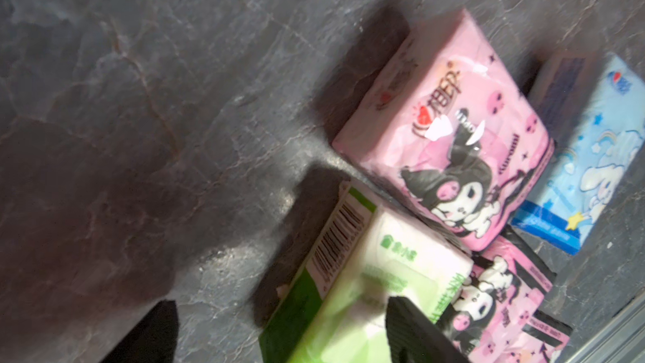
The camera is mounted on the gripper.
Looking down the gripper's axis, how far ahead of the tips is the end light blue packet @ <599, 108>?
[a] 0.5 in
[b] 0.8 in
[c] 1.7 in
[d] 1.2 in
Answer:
[c] 1.7 in
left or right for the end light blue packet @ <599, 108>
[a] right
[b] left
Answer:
[a] right
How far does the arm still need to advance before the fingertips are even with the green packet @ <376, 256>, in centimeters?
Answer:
0.7 cm
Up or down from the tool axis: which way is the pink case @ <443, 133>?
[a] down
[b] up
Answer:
[b] up
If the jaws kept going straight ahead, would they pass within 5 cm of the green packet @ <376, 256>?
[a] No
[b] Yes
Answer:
[b] Yes
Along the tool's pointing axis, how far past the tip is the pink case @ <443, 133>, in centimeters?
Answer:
2.0 cm
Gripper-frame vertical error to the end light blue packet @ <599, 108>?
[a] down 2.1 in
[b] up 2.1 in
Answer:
[b] up 2.1 in
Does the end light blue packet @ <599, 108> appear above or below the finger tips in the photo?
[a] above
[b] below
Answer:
[a] above
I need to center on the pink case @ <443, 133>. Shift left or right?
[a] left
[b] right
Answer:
[b] right
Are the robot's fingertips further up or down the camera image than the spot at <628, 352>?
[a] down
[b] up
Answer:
[b] up
